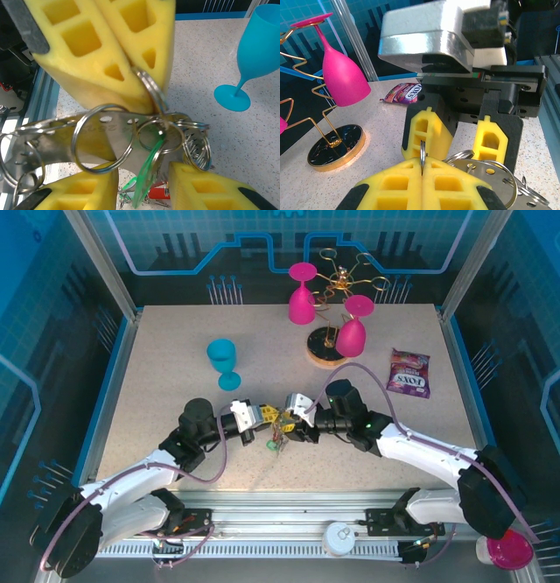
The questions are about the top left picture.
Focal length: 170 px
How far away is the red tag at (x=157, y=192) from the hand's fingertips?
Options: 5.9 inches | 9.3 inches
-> 5.9 inches
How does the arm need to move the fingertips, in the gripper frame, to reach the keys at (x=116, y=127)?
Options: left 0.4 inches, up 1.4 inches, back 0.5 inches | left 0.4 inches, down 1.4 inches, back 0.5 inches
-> left 0.4 inches, up 1.4 inches, back 0.5 inches
